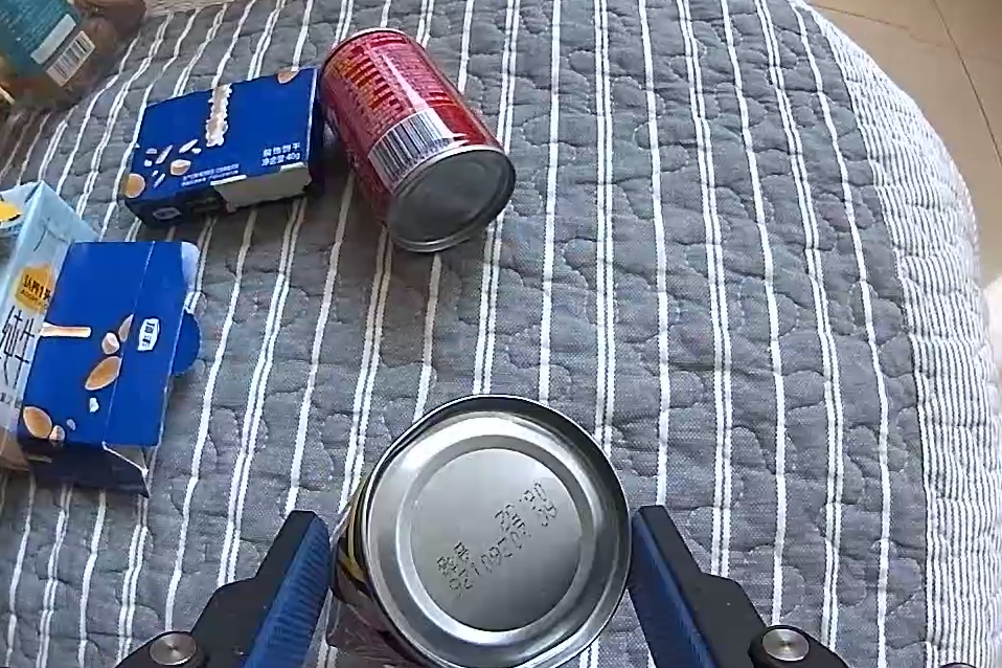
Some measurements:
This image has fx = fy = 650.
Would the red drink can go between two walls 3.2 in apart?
yes
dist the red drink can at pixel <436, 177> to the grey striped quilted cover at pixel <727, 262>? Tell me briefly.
It comes to 4.5 in.
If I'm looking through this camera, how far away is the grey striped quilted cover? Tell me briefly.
It's roughly 9.2 in from the lens.
